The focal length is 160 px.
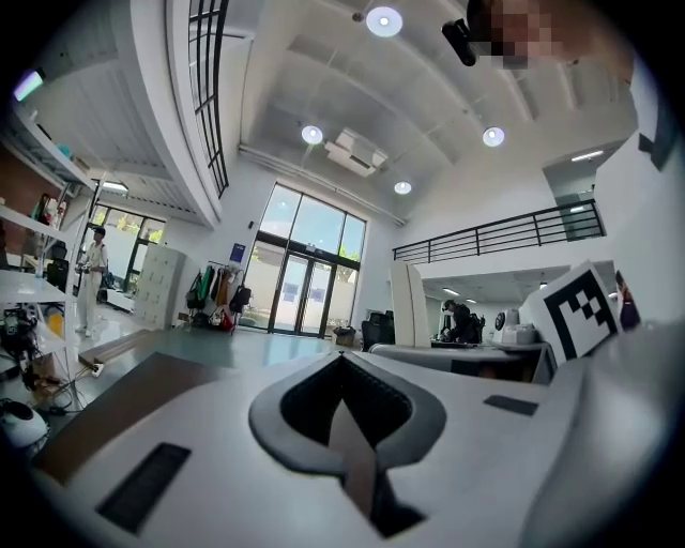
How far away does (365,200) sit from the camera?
5.466 metres

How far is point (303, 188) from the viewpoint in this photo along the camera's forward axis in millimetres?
4974

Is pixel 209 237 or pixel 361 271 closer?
pixel 209 237

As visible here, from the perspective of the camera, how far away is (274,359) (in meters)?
2.741

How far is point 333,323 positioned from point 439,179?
21.037 ft

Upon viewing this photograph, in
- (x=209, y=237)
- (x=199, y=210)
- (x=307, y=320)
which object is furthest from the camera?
(x=307, y=320)

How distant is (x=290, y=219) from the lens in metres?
4.901

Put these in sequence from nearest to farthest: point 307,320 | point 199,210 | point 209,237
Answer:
point 199,210 → point 209,237 → point 307,320

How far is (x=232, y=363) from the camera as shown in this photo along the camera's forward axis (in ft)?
6.982

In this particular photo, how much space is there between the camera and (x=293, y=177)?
15.481ft

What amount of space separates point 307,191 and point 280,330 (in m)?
4.577

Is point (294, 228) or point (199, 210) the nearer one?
point (199, 210)

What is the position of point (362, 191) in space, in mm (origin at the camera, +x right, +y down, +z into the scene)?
(767, -3070, 5630)

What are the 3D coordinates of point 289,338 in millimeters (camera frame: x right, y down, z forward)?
(-1473, 1858, 4262)

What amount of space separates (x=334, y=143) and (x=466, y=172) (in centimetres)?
427.1

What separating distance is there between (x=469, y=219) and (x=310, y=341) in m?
5.841

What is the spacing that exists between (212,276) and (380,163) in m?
5.455

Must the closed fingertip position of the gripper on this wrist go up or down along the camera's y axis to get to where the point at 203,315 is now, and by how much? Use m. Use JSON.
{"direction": "down", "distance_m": 0.941}

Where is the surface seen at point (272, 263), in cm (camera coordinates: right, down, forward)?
(-204.5, -27.3, 454.9)

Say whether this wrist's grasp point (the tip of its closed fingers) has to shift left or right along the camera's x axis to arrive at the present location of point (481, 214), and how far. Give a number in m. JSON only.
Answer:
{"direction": "right", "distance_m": 3.933}

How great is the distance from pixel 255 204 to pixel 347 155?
9.934 ft

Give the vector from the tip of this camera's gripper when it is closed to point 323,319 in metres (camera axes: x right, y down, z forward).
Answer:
(-0.596, 1.469, 5.042)

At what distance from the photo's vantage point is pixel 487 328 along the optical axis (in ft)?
19.195

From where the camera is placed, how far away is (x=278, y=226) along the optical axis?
4.700 meters

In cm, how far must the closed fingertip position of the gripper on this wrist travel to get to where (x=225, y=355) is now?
324.9

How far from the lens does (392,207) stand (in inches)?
248.35

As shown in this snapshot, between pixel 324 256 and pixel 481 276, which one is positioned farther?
pixel 324 256
